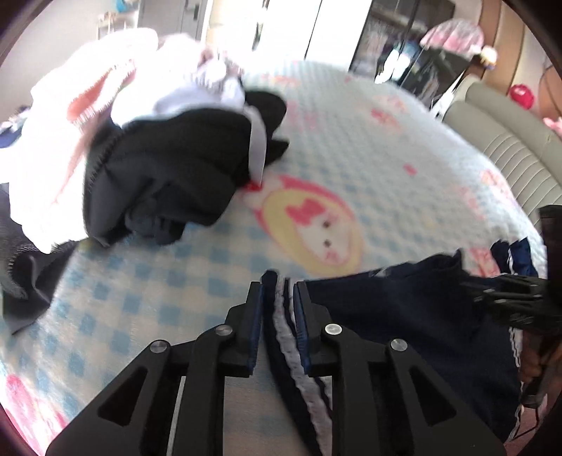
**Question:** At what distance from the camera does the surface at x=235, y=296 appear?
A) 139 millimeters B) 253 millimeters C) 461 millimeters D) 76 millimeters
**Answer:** A

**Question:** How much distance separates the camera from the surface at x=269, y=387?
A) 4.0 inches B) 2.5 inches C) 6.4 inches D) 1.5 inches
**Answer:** A

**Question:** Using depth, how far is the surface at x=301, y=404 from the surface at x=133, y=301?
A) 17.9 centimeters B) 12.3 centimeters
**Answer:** B

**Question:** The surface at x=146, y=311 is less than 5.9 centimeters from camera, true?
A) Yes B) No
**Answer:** B

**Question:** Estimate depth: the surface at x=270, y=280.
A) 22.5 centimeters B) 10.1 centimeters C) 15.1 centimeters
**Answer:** C

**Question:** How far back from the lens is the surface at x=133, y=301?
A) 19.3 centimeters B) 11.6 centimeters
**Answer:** B

